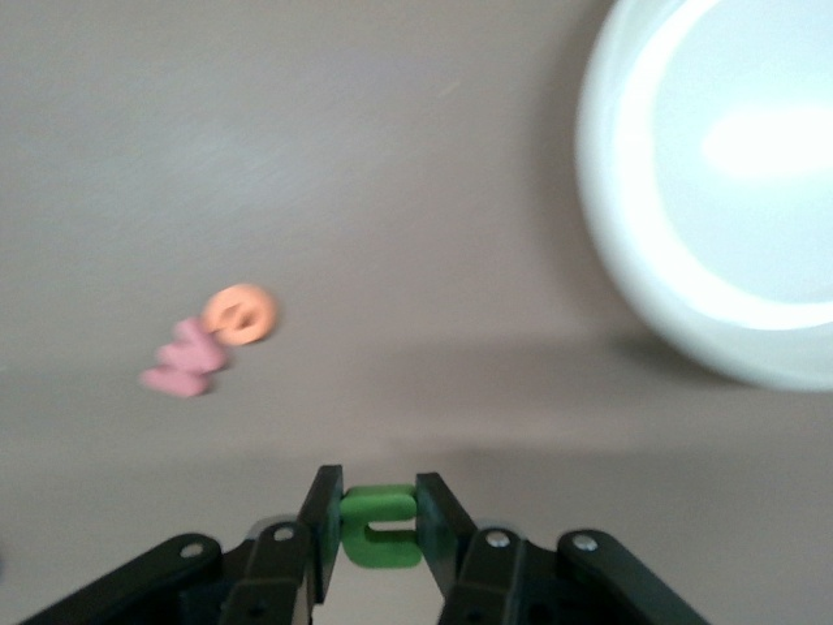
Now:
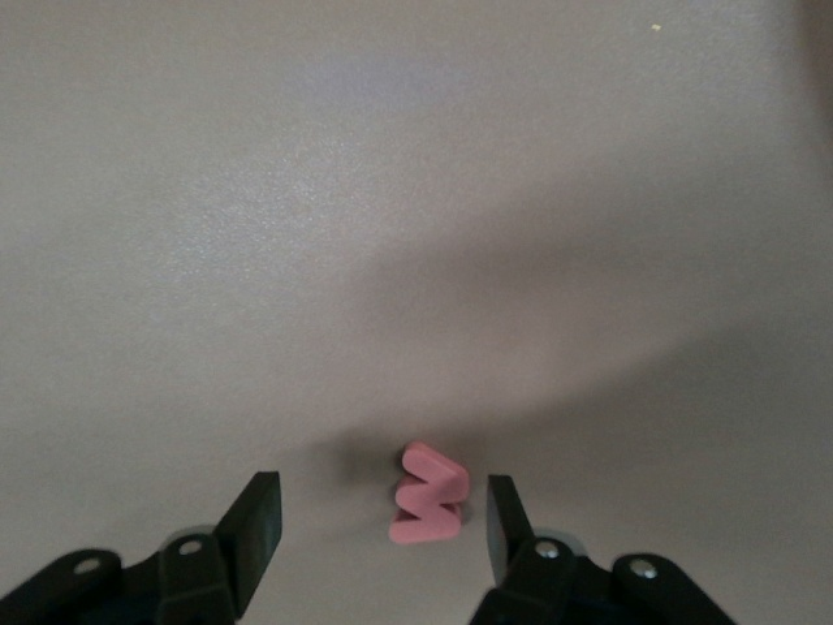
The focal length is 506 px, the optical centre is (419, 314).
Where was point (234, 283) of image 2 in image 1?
[101, 149]
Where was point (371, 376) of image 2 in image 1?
[179, 256]
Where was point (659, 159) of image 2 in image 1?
[428, 175]
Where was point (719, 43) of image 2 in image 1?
[488, 113]
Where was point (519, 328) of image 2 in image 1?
[297, 258]
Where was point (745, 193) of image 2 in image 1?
[476, 220]
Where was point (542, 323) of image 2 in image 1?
[313, 260]
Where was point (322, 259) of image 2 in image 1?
[173, 156]
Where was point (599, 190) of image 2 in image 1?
[382, 181]
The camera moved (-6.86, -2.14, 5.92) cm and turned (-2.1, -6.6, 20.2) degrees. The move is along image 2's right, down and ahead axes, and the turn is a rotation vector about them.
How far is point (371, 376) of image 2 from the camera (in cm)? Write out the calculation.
Same point in image 1: (179, 256)
Lens distortion: small
Corrected for the turn = (179, 256) rotated by (2.1, 6.6, -20.2) degrees = (238, 314)
Parallax in x = 238 - 371 = -133 px
Pixels from centre = 238 - 419 = -181 px
Depth = (focal length × move right - pixels from centre × move ahead) / parallax = (506 × (-6.86) - (-181) × 5.92) / (-133) = (-3471.16 - (-1071.52)) / (-133) = -2399.64 / (-133) = 18.0 cm
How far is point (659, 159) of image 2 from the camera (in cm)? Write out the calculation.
Same point in image 1: (428, 175)
Lens distortion: small
Corrected for the turn = (428, 175) rotated by (2.1, 6.6, -20.2) degrees = (433, 150)
Parallax in x = 433 - 659 = -226 px
Pixels from centre = 433 - 419 = 14 px
Depth = (focal length × move right - pixels from centre × move ahead) / parallax = (506 × (-6.86) - 14 × 5.92) / (-226) = (-3471.16 - 82.88) / (-226) = -3554.04 / (-226) = 15.7 cm
